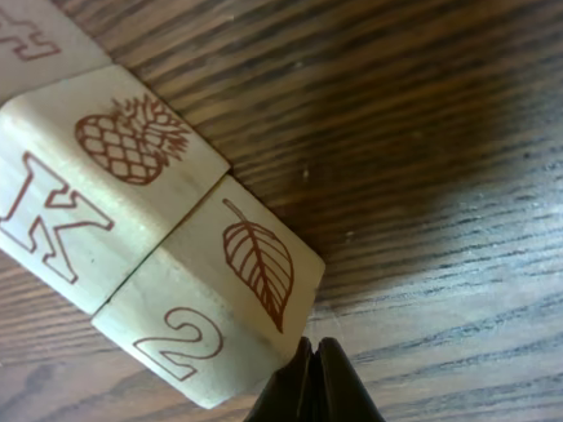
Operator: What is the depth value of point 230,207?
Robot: Roughly 3.5 in.
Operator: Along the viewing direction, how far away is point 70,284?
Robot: Roughly 3.2 in.
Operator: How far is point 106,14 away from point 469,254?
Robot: Roughly 3.5 in.
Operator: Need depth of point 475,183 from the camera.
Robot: Roughly 3.2 in.
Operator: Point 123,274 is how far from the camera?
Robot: Roughly 3.0 in.
